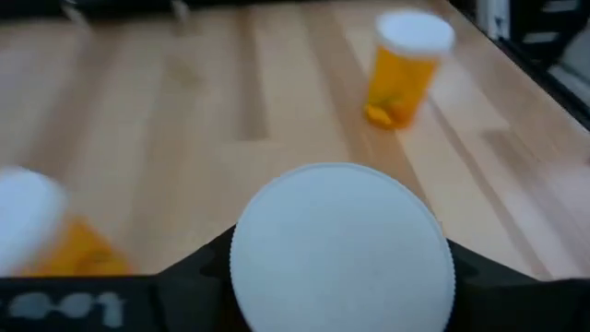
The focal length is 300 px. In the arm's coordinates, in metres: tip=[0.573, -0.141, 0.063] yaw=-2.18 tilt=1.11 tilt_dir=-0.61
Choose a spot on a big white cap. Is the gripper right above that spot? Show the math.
Big white cap: at (341, 261)
Where the gripper would land: (317, 285)
Offset right in the image ≈ 0.000 m
Offset up in the image ≈ -0.034 m (measured parallel to the ground, though from here the point appears above the landing spot)
Image right, in the arm's axes = (cos(yaw), sin(yaw)) = (cos(-2.18), sin(-2.18)) = (-0.572, -0.820)
Image up, in the arm's axes = (-sin(yaw), cos(yaw)) = (0.820, -0.572)
Move = offset right * image right + offset up * image up = 0.000 * (-0.572, -0.820) + (-0.034) * (0.820, -0.572) = (-0.028, 0.019) m
Target = tip + move = (0.573, -0.141) + (-0.028, 0.019) = (0.545, -0.122) m
Length of the move = sqrt((-0.028)^2 + 0.019^2) = 0.034 m
Lined up (within 0.02 m)? 0.034 >= 0.02, so no
